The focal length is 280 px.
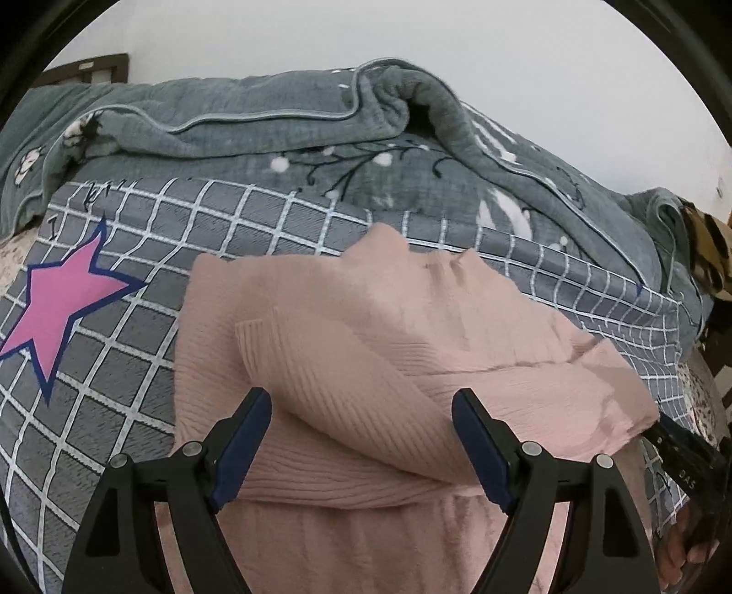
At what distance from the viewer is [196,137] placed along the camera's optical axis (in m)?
0.222

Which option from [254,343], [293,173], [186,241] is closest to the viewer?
[254,343]

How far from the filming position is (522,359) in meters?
0.201

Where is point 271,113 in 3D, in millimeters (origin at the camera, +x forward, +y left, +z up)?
(240, 100, 228)

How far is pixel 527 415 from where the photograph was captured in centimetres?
14.5

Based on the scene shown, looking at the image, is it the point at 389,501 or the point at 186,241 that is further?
the point at 186,241

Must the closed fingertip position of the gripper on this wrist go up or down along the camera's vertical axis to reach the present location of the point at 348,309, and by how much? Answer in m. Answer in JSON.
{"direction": "up", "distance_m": 0.041}

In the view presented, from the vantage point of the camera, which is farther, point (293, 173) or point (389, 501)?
point (293, 173)

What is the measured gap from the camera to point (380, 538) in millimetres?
93

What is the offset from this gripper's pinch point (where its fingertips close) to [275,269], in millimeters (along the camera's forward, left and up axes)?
(66, 63, 70)

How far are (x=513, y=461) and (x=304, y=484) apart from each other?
0.080m

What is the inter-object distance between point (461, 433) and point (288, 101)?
360 mm

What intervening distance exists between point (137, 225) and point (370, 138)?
10.28 inches

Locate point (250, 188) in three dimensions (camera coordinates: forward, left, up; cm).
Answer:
(23.7, 10.8, 12.5)

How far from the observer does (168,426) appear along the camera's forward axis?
0.375 feet

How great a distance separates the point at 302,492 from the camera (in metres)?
0.098

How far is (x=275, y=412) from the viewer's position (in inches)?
4.62

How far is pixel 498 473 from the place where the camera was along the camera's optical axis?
0.067 metres

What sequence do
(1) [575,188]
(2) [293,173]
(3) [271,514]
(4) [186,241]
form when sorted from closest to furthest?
(3) [271,514] < (4) [186,241] < (2) [293,173] < (1) [575,188]

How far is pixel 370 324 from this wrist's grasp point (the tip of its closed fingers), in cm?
6.6

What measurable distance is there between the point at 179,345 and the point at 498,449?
152 mm

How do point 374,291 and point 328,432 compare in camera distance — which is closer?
point 328,432

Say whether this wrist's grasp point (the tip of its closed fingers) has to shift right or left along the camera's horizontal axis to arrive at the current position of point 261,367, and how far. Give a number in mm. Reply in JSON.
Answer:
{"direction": "left", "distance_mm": 44}

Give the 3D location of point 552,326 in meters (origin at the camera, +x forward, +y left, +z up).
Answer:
(0.250, -0.203, -0.009)

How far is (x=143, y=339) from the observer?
142 millimetres

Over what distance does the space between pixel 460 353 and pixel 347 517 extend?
0.127m

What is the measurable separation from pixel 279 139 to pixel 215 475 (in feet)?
1.003
